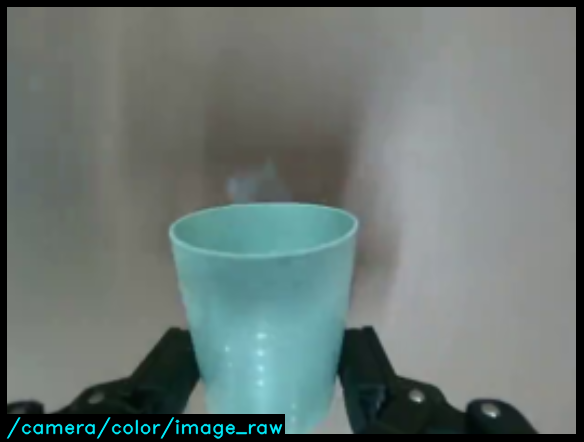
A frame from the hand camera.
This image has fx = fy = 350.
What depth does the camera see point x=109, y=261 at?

about 8.3in

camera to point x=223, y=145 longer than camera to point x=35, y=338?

no

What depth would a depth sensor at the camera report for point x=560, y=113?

about 6.8in

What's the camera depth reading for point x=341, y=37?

about 6.9in

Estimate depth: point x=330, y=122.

about 7.2in

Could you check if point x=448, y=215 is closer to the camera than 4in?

no

